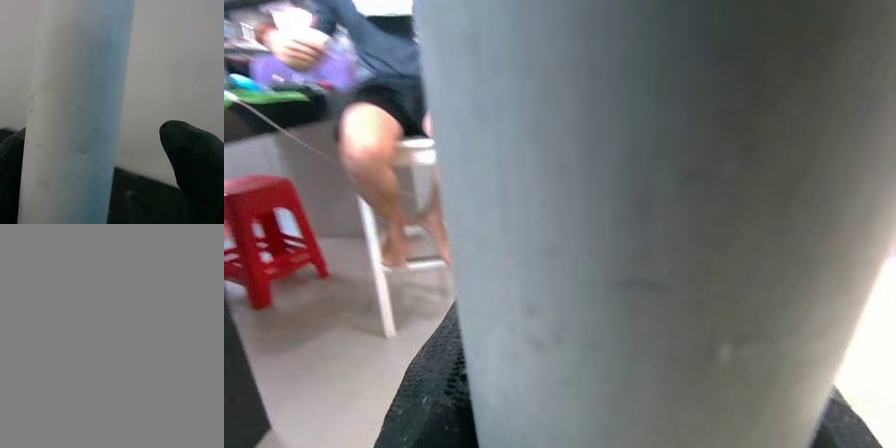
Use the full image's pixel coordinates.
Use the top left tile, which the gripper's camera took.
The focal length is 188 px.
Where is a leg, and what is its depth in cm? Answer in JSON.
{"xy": [75, 117], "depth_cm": 5.5}
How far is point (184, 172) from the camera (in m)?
0.075
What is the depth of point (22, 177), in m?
0.064
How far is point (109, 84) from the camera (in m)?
0.057
